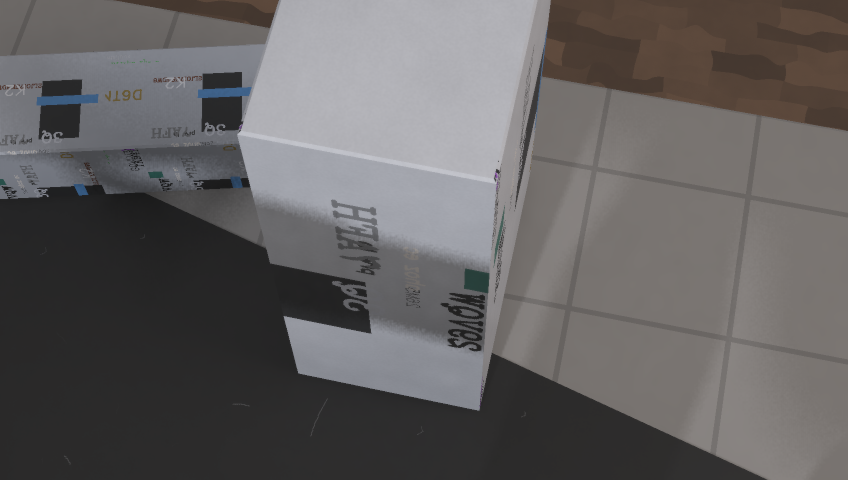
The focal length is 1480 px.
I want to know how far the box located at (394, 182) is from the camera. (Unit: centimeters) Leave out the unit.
36.2
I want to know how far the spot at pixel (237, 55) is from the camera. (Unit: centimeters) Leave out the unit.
52.6
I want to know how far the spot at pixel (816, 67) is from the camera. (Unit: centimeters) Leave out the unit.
161.0
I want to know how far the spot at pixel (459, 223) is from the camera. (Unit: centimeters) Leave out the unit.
37.4
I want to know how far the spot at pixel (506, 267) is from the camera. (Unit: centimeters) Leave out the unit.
49.8
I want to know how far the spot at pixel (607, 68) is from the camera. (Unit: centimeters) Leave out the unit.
161.2
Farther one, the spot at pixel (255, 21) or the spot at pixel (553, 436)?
spot at pixel (255, 21)
